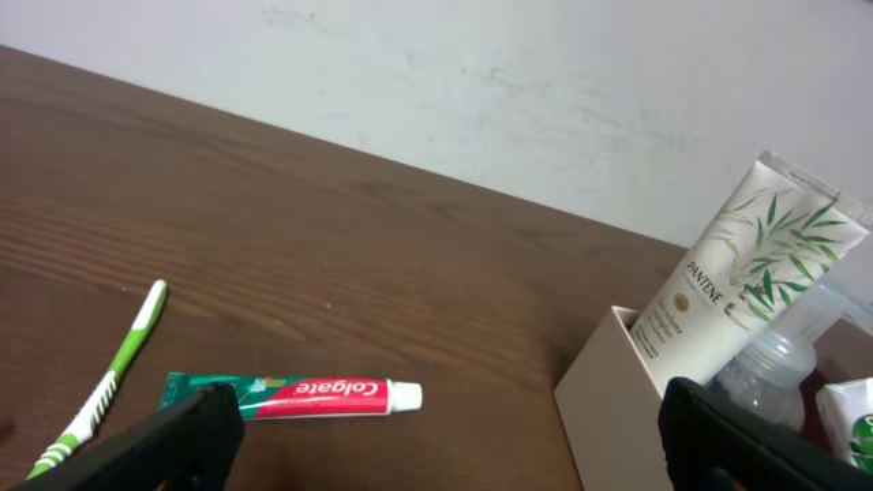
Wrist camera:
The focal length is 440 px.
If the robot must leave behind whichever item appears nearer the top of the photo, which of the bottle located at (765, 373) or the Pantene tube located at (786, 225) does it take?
the bottle

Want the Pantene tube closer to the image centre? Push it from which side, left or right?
right

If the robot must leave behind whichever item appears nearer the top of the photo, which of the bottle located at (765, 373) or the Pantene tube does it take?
the bottle

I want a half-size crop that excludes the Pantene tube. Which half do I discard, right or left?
right

